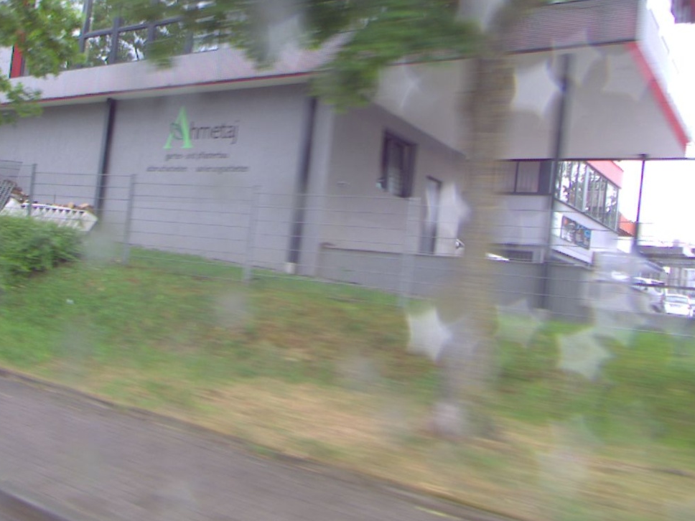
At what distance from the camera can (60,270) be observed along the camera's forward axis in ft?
37.0

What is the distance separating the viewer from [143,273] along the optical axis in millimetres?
10740

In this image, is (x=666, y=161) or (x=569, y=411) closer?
(x=569, y=411)

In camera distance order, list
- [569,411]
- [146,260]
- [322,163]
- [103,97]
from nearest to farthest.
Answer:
[569,411] → [146,260] → [322,163] → [103,97]

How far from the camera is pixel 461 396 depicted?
572cm

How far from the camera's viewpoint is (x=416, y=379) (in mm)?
7889

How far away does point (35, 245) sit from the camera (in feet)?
36.7

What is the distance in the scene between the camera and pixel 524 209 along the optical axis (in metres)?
26.3

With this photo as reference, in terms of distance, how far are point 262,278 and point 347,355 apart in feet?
10.9

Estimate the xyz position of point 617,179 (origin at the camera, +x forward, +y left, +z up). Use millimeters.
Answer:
(33278, -11868, 3484)

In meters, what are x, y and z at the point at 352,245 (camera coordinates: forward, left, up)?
(14.06, -0.06, 0.28)

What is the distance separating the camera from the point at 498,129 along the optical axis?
19.3 feet

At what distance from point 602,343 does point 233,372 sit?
4322 millimetres

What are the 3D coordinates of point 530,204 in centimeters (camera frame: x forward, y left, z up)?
(2616, -639, 189)

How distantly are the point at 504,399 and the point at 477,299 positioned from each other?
82.0 inches

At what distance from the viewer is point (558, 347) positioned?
27.2 ft

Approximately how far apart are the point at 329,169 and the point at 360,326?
5.07m

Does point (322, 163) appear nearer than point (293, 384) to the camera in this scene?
No

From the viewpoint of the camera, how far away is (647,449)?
6.49m

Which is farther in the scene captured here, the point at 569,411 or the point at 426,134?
the point at 426,134

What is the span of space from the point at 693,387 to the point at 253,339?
15.8 feet

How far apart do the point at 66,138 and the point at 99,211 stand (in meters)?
2.46

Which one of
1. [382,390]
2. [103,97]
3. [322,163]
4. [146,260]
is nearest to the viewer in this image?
[382,390]
